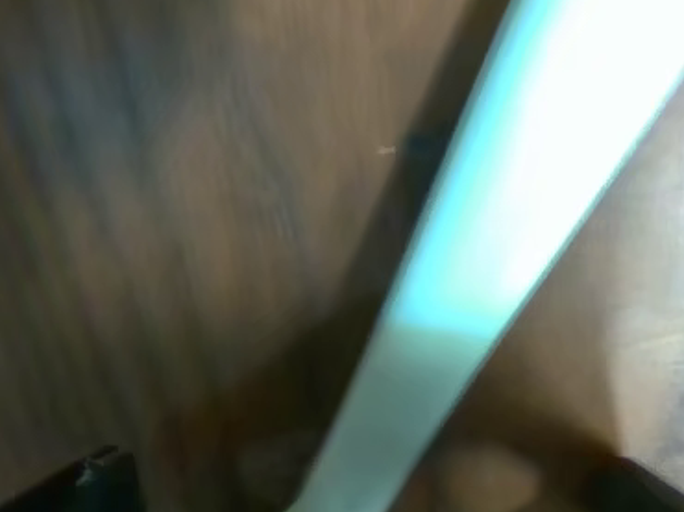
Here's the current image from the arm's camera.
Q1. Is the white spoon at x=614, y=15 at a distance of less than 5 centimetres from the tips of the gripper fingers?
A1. Nope.

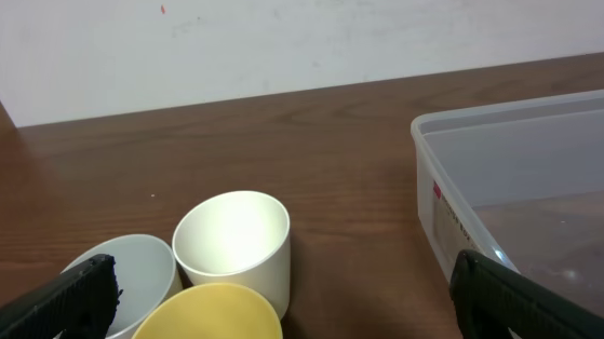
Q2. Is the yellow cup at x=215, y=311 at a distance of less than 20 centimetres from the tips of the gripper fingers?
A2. Yep.

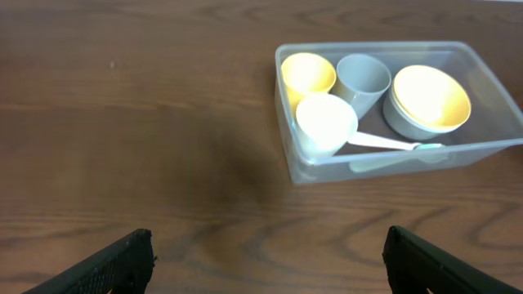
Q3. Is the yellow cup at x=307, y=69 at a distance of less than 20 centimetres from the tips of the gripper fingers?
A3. Nope.

